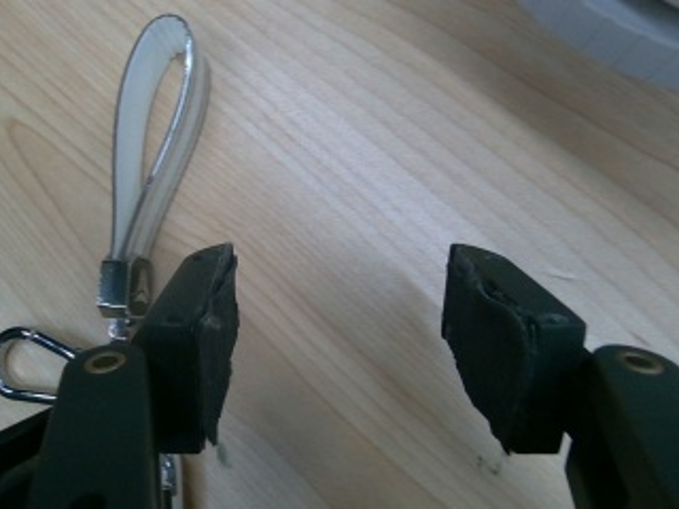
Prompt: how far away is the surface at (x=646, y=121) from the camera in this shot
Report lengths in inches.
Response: 5.5

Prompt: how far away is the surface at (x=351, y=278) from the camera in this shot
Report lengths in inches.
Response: 5.3

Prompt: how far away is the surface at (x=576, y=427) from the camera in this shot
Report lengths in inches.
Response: 2.9

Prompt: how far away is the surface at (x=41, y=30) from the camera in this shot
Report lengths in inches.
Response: 6.0

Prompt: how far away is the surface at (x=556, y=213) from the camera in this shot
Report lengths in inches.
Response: 5.4

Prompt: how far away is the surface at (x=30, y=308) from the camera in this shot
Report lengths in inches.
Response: 5.4

